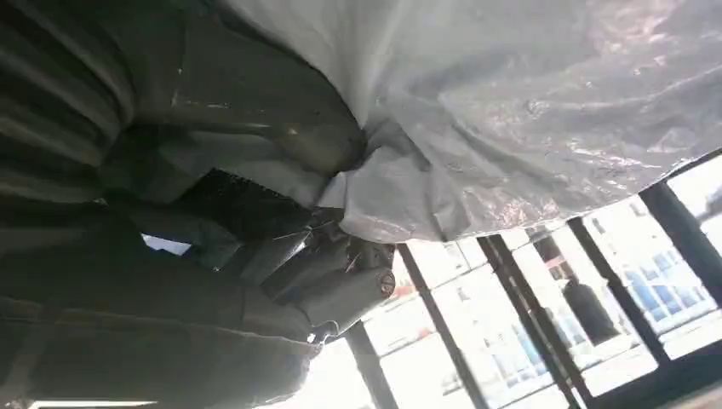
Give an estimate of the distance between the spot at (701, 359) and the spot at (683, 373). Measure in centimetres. about 11.4 cm
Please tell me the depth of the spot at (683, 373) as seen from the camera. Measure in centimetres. about 177.6 cm
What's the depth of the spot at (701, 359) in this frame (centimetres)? about 177.6 cm
